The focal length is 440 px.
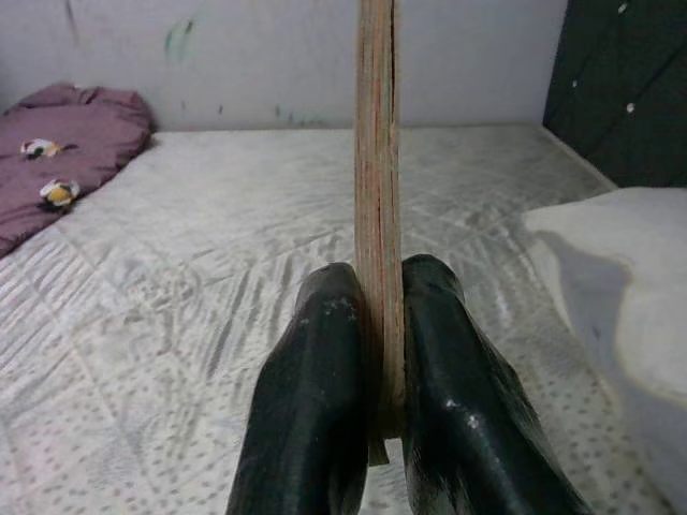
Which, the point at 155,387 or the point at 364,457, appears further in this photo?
the point at 155,387

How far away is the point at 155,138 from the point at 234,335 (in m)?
0.994

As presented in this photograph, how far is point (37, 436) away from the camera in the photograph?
49.4cm

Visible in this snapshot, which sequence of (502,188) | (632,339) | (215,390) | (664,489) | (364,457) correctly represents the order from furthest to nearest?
(502,188)
(215,390)
(632,339)
(664,489)
(364,457)

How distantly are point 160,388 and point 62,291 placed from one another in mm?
314

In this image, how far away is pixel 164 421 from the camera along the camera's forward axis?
0.502 metres

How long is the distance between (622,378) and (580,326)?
0.349 feet

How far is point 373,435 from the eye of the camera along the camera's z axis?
0.255 feet

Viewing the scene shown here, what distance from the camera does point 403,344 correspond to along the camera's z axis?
73 millimetres

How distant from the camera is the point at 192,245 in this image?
82.8cm

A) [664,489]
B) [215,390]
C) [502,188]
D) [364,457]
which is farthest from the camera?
[502,188]

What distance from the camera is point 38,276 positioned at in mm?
758

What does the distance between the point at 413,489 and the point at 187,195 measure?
103.4cm

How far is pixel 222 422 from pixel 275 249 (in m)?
0.370

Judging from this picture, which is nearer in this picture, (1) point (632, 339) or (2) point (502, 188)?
(1) point (632, 339)

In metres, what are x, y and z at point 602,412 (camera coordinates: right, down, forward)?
(0.294, 0.178, 0.506)

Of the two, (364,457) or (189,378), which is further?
(189,378)

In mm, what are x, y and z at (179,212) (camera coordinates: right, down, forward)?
(-360, -97, 942)

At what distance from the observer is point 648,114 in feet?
2.911

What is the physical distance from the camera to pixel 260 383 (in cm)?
6.9

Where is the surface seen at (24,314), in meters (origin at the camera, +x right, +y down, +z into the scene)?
(-0.495, 0.086, 0.671)

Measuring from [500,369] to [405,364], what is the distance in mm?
15

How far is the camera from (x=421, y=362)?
65 mm
